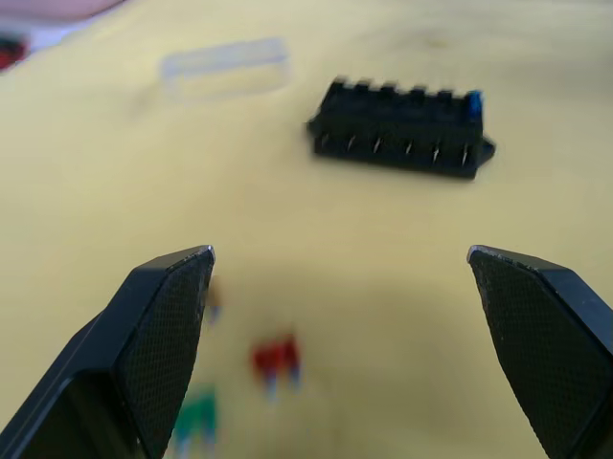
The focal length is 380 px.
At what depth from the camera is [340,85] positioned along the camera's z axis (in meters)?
0.22

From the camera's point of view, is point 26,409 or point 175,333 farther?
point 175,333

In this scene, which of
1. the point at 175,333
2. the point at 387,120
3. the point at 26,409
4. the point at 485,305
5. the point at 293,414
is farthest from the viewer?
the point at 387,120

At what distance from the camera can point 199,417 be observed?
0.414 ft

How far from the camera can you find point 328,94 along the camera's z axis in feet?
0.72

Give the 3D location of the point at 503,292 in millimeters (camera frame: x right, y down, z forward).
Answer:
(44, 15, 85)

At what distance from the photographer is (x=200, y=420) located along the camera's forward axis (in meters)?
0.12

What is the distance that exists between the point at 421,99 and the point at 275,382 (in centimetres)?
16.4

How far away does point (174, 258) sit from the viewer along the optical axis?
87 millimetres

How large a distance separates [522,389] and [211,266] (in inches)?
3.10

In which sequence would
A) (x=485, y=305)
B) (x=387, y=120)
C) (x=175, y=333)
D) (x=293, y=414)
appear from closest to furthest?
(x=175, y=333) < (x=485, y=305) < (x=293, y=414) < (x=387, y=120)

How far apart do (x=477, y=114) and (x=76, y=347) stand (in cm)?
20.2

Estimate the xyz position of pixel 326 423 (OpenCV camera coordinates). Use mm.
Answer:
(6, 62, 118)

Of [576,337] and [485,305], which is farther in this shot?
[485,305]

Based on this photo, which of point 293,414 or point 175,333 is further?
point 293,414

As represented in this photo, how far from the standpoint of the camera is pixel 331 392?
12.5 cm

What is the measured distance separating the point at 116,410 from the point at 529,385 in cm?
7.8

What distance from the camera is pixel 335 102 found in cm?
21.1

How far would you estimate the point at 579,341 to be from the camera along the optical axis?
0.201ft

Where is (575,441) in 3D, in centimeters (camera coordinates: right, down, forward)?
(4.5, 3.6, 6.3)

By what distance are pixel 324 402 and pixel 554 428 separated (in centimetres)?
7.2

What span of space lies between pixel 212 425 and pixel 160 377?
0.225 ft

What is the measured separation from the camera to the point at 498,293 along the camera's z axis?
87mm
